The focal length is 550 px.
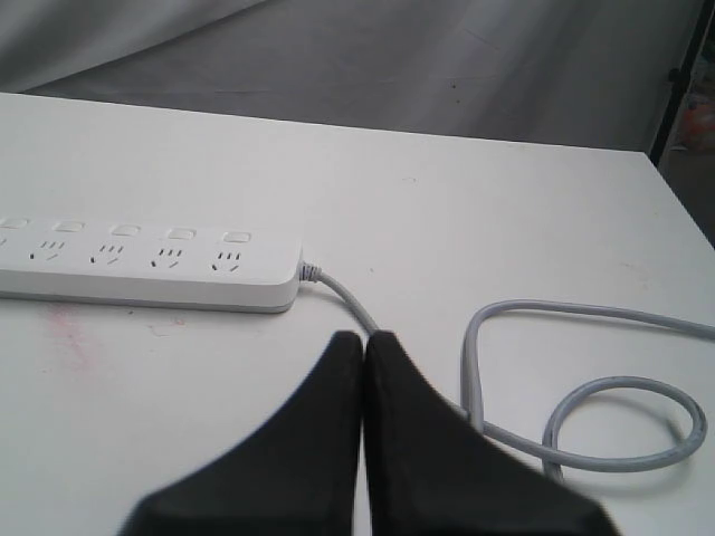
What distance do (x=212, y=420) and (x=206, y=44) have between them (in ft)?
3.37

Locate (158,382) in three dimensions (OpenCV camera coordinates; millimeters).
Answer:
(-121, 83, 337)

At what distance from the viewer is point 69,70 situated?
1.21 metres

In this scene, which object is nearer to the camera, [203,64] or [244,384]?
[244,384]

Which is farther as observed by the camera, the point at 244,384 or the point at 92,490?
the point at 244,384

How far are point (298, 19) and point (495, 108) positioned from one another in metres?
0.47

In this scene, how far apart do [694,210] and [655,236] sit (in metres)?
1.91

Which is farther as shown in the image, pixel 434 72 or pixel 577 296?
pixel 434 72

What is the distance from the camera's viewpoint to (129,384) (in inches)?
13.20

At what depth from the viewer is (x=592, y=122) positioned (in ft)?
4.06

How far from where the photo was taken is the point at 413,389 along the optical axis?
3.54 inches

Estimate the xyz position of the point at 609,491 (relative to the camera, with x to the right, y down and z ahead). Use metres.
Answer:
(0.134, 0.131, 0.295)

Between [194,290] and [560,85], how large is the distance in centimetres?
105.2

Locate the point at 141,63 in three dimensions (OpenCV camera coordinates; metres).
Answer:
(-0.465, -0.395, 1.199)

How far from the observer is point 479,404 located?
33.4 cm

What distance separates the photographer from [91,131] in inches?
25.04

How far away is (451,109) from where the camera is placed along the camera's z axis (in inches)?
48.60

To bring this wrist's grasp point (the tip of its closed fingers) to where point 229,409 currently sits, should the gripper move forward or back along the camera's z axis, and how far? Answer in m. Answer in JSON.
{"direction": "forward", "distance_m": 0.204}

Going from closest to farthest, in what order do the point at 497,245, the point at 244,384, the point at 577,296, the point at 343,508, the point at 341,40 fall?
the point at 343,508 → the point at 244,384 → the point at 577,296 → the point at 497,245 → the point at 341,40

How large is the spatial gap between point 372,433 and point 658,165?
136.2 centimetres

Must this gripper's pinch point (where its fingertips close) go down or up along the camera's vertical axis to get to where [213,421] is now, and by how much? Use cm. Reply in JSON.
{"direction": "down", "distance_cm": 6.7}

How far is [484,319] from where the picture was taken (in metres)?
0.40

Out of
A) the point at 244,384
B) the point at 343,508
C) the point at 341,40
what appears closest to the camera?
the point at 343,508

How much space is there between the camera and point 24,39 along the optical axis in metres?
1.17

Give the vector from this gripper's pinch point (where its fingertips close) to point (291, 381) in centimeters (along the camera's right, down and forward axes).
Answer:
(-4.3, 5.1, 22.5)

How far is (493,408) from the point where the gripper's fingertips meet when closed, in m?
0.24

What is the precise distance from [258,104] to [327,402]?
122.4cm
